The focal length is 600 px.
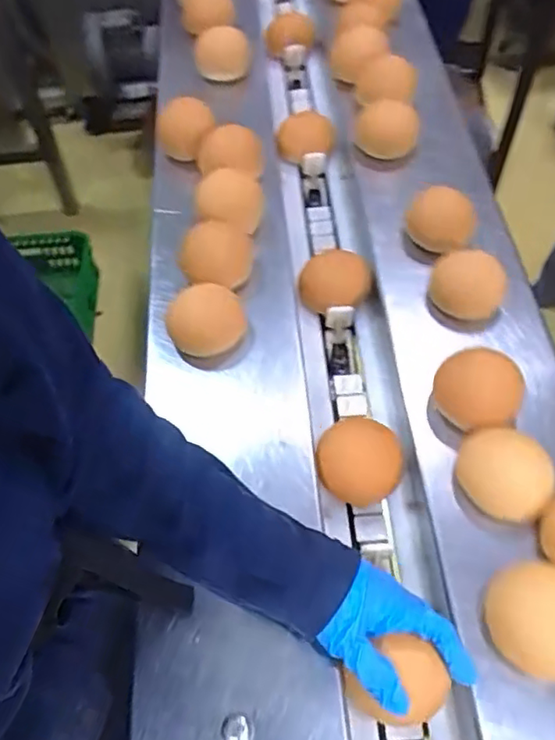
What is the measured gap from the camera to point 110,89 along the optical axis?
1948mm

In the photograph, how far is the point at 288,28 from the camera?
3.220ft

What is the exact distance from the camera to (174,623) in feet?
1.477

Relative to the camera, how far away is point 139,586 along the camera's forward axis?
451 millimetres

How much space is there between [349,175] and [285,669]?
0.593m

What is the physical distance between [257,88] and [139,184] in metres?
1.329

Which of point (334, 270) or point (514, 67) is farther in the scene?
point (514, 67)

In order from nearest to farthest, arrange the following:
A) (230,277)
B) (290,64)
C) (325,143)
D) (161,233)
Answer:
(230,277)
(161,233)
(325,143)
(290,64)

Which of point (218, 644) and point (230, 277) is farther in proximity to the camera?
point (230, 277)

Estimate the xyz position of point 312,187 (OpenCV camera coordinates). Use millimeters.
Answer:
(47, -247, 821)

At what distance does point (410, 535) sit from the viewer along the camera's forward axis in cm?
53.2

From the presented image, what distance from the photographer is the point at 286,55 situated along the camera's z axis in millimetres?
929

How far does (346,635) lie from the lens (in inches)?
15.95

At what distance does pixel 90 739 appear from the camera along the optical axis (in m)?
0.436

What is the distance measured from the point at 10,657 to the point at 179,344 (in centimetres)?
36.2

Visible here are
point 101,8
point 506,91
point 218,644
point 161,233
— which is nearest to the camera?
point 218,644

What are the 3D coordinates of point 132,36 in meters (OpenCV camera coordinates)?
(-0.418, -0.956, 1.747)

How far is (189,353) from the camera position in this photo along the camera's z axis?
0.596 meters

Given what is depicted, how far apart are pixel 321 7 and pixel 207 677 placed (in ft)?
3.165

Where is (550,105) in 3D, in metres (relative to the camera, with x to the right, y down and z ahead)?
(0.989, -0.954, 2.230)

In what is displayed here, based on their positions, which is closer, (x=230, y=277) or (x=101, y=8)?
(x=230, y=277)

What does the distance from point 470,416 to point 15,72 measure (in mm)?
1788
